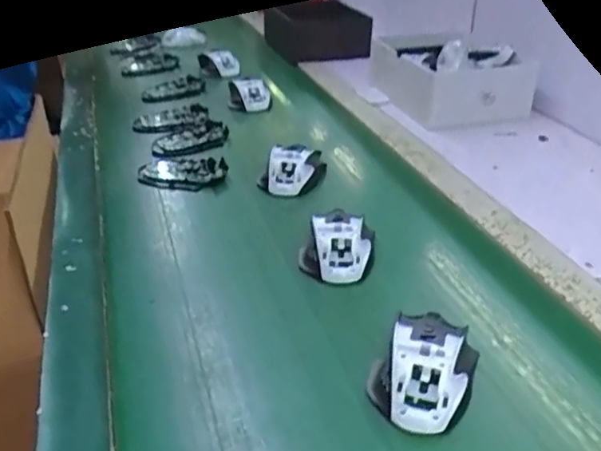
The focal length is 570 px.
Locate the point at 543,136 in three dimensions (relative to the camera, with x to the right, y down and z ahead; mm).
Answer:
(368, -136, 868)

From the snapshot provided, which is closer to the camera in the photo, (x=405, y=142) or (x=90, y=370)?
(x=90, y=370)

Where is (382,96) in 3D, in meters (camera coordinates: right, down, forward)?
(0.143, -0.224, 0.998)

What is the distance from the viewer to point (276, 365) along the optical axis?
465mm

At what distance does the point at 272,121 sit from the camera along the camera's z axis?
1.003 meters

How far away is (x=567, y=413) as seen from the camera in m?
0.419

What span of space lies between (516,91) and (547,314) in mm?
496

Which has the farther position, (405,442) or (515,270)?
(515,270)

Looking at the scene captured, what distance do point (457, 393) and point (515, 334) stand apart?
0.374ft

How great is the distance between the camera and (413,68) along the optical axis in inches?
36.48

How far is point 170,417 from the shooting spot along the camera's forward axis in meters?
0.420

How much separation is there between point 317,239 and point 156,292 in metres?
0.165

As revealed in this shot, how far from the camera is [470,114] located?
894mm

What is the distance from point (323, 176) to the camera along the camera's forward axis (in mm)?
745

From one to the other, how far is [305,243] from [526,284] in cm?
22.2

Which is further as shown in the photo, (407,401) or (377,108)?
(377,108)

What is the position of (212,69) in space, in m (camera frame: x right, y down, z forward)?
(-0.170, -0.302, 1.110)

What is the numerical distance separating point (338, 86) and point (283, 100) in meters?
0.126

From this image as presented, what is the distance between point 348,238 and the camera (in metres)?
0.574

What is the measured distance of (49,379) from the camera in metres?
0.453

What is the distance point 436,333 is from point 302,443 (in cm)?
13.4

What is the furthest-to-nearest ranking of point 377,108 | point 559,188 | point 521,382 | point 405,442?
point 377,108 → point 559,188 → point 521,382 → point 405,442

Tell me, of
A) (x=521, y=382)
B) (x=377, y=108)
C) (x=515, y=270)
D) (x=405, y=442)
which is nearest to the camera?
(x=405, y=442)
